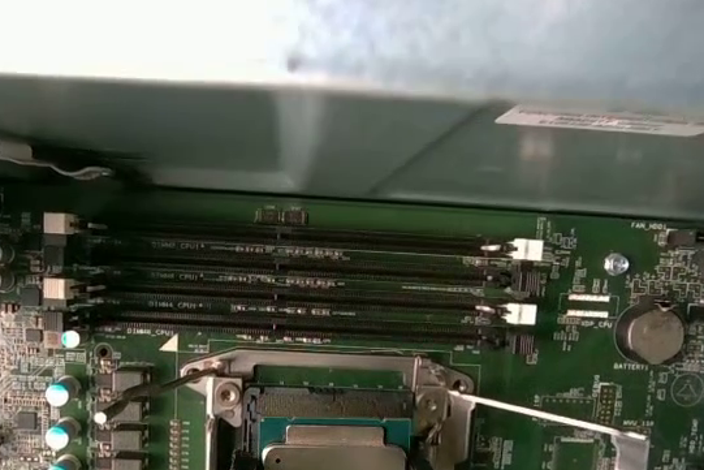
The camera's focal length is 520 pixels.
Any idea how wide the coin battery at pixel (652, 333) is? Use a full sentence.
Answer:
A grasp on the coin battery at pixel (652, 333) requires a jaw opening of about 0.9 inches.
I'm wondering how far the green motherboard at pixel (570, 408) is from the thin metal lever at pixel (541, 415). Use a full sentence.
Answer:
The distance from the thin metal lever at pixel (541, 415) to the green motherboard at pixel (570, 408) is 0.5 inches.
